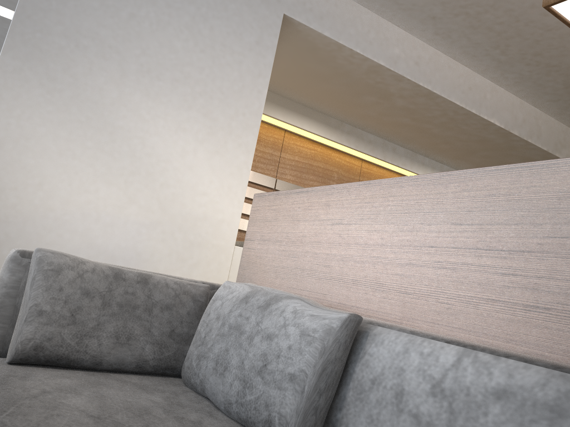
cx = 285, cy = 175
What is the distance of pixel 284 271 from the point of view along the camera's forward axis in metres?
1.70

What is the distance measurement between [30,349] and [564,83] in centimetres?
381

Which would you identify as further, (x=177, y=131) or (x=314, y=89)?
(x=314, y=89)

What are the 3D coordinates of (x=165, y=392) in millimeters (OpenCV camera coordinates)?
(-302, 552, 1244)

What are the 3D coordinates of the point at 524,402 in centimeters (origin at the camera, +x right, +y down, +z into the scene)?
(36, 34, 74)

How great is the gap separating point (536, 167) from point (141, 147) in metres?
1.80

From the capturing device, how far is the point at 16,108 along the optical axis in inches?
81.8

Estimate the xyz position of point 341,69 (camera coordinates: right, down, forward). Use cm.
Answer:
(39, -73, 342)

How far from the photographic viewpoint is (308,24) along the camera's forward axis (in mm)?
2943

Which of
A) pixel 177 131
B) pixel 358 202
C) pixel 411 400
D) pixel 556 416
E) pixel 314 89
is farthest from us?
pixel 314 89

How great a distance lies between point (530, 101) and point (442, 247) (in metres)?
3.43

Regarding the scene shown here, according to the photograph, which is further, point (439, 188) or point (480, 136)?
point (480, 136)

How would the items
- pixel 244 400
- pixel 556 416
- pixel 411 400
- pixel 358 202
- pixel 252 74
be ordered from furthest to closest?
pixel 252 74 → pixel 358 202 → pixel 244 400 → pixel 411 400 → pixel 556 416

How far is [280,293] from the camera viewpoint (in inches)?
50.0

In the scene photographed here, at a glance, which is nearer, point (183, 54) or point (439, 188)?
point (439, 188)

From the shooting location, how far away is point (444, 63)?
141 inches

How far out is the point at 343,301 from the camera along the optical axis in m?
1.40

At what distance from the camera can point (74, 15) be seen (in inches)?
88.0

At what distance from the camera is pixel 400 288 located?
48.5 inches

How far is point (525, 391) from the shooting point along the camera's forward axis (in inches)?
29.5

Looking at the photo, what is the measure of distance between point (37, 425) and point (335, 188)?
3.31 feet

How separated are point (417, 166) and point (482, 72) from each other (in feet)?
4.48

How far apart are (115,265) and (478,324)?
3.63ft
